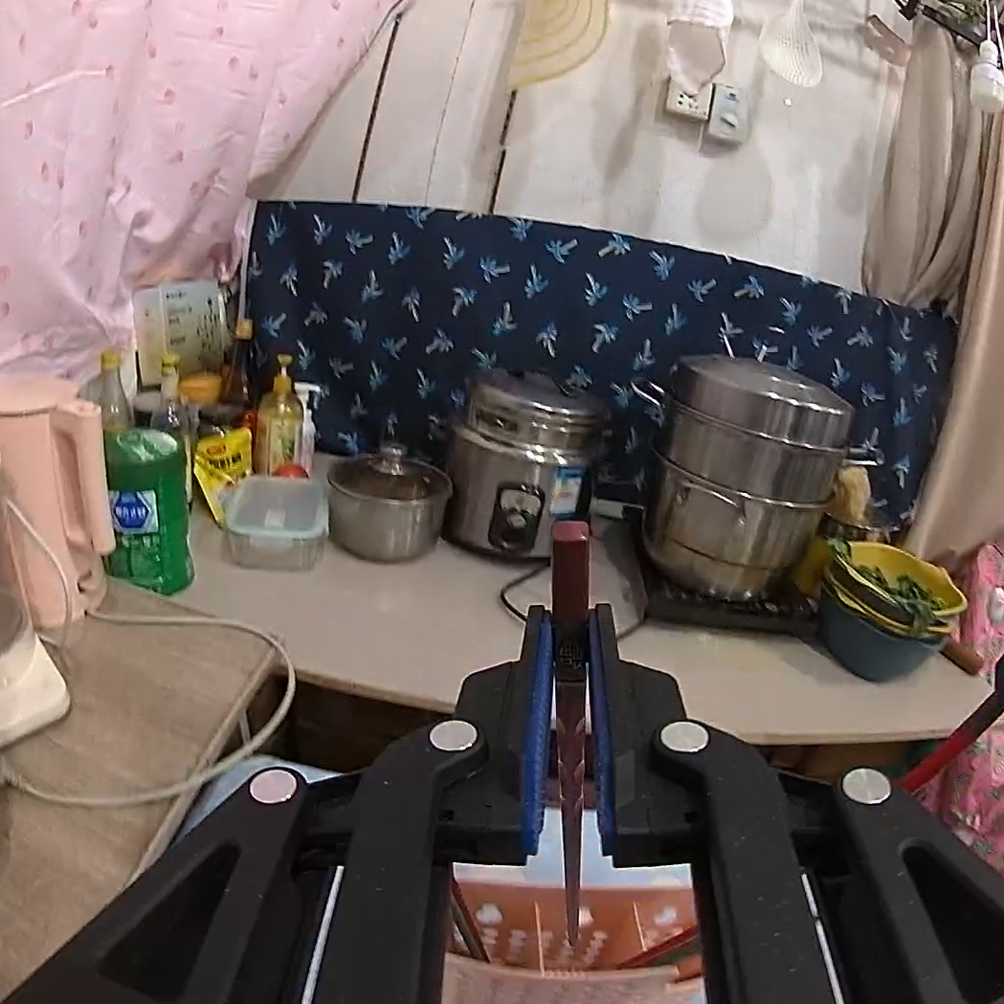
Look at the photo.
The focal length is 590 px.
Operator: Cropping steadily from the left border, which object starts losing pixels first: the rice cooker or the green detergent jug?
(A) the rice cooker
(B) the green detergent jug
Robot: (B)
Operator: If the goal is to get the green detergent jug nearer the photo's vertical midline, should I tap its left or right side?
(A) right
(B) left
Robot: (B)
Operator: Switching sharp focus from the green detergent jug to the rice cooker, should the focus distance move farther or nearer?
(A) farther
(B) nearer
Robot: (A)
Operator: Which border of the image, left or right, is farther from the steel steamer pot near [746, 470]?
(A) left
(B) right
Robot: (A)
